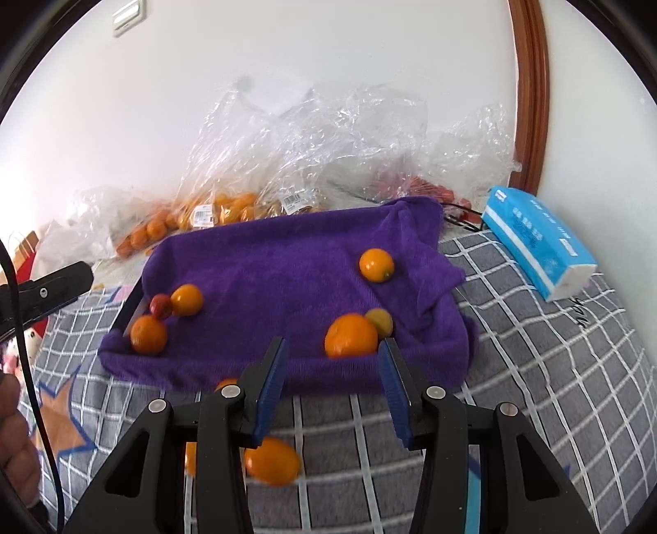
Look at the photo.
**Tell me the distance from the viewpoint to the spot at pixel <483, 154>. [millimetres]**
324

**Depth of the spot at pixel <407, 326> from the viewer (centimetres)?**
20.1

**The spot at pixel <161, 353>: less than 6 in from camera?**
No.

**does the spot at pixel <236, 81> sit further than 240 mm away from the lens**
Yes.

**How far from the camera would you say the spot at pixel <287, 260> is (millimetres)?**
289

